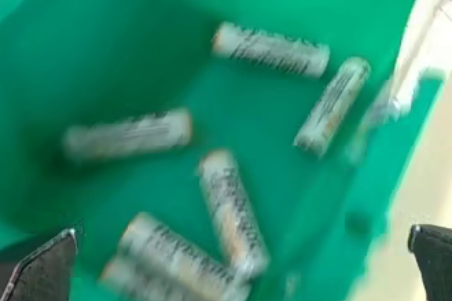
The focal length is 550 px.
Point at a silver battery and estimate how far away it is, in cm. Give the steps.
Location: (161, 249)
Endpoints: (126, 228), (245, 299)
Apparent size = √((245 - 126)² + (299 - 228)²) = 139 px
Actual size ≈ 4.8 cm
Depth = focal length · actual size / apparent size = 550 · 4.8 / 139 = 19.0 cm
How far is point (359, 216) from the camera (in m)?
0.131
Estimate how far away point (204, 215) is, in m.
0.214
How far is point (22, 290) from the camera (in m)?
0.074
